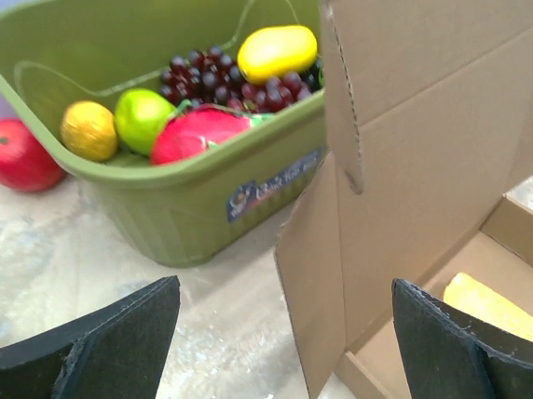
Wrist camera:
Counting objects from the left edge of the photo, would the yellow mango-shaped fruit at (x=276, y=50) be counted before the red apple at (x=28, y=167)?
no
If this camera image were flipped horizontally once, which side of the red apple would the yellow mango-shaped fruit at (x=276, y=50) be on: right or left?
left
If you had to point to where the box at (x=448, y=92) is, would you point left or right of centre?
right
